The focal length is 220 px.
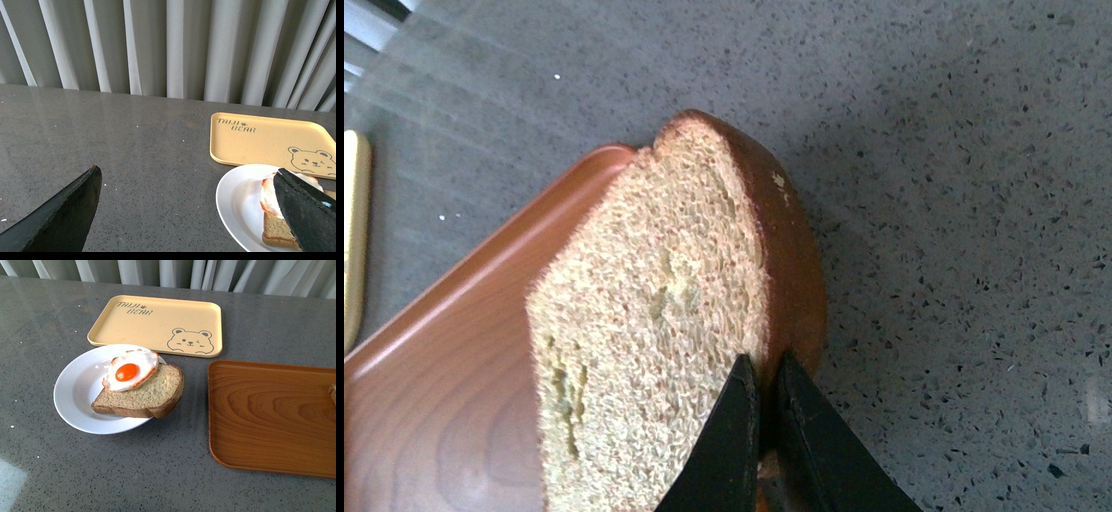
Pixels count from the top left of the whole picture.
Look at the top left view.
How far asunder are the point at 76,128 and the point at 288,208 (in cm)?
58.6

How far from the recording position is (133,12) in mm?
596

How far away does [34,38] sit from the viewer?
739mm

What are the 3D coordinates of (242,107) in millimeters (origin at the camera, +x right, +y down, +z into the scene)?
(244, -59, 702)

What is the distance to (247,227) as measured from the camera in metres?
0.337

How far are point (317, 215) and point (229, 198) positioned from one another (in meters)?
0.310

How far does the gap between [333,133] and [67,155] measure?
0.687 metres

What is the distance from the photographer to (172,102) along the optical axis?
2.429ft

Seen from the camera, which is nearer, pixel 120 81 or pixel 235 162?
pixel 235 162

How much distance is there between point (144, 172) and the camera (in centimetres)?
44.3

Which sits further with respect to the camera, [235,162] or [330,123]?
[330,123]

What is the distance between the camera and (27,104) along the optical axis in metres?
0.716

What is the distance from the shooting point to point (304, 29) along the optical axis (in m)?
0.570

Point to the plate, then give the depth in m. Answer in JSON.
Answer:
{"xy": [236, 202], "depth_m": 0.370}

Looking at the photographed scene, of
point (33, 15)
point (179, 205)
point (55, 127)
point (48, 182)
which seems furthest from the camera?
point (33, 15)

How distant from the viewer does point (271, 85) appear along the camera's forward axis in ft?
2.292

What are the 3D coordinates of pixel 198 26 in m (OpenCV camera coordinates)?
(0.091, -0.299, 0.643)

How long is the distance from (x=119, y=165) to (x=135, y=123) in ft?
0.581
